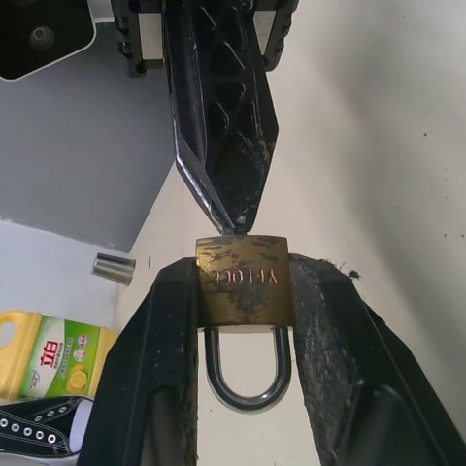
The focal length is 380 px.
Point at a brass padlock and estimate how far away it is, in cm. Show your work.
Position in the image: (244, 276)
Edges: (243, 236), (248, 411)
Apparent span = √((248 - 243)² + (411 - 236)²) = 175 px
Real span ≈ 4.4 cm
Depth = focal length · real span / apparent span = 380 · 4.4 / 175 = 9.6 cm
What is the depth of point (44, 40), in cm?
12.6
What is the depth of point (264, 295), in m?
0.090
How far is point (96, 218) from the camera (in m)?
0.773
